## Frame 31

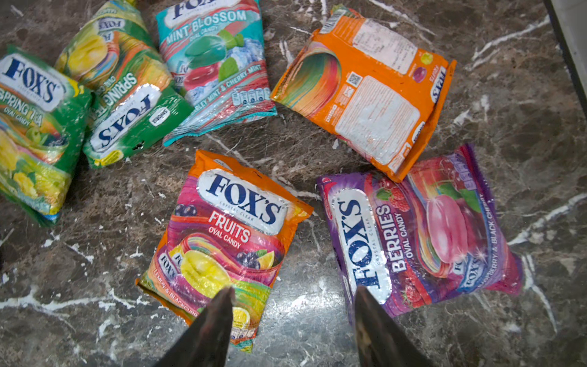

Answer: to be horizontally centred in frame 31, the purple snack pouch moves left.
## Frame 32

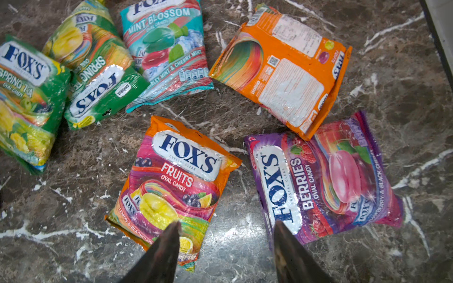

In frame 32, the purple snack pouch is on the right.
